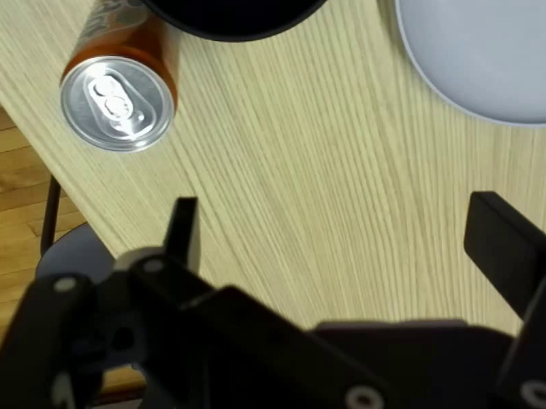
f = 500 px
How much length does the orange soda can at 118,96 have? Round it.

roughly 8 cm

